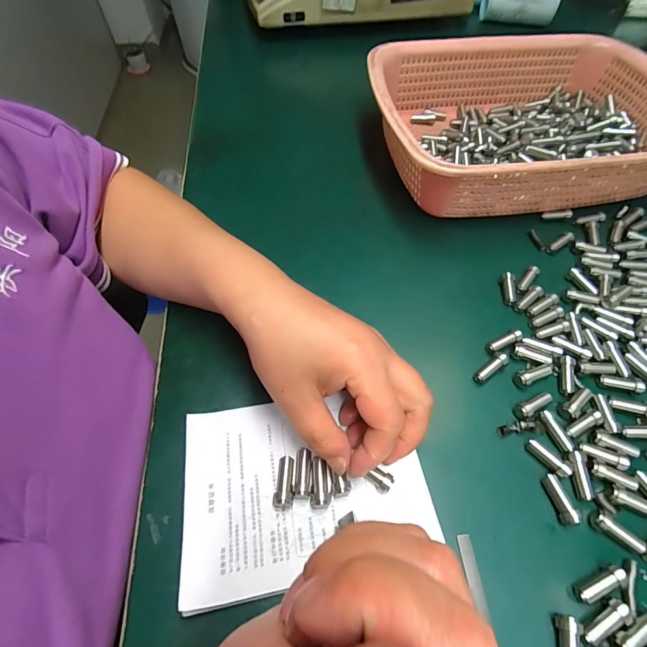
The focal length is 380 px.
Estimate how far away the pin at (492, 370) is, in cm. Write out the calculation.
Edges: (474, 382), (508, 353)
Real span ≈ 3.1 cm
Span in pixels = √((508 − 474)² + (382 − 353)²) = 45 px
Depth = focal length × real span ÷ span in pixels = 380 × 3.1 ÷ 45 = 26.2 cm
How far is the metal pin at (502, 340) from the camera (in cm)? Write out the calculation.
Edges: (487, 352), (521, 331)
Real span ≈ 2.9 cm
Span in pixels = √((521 − 487)² + (352 − 331)²) = 40 px
Depth = focal length × real span ÷ span in pixels = 380 × 2.9 ÷ 40 = 27.6 cm
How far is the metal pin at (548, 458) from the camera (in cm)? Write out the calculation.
Edges: (525, 442), (570, 476)
Real span ≈ 3.5 cm
Span in pixels = √((570 − 525)² + (476 − 442)²) = 56 px
Depth = focal length × real span ÷ span in pixels = 380 × 3.5 ÷ 56 = 23.8 cm
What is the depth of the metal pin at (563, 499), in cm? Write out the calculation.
Edges: (545, 475), (574, 525)
Real span ≈ 3.4 cm
Span in pixels = √((574 − 545)² + (525 − 475)²) = 58 px
Depth = focal length × real span ÷ span in pixels = 380 × 3.4 ÷ 58 = 22.3 cm
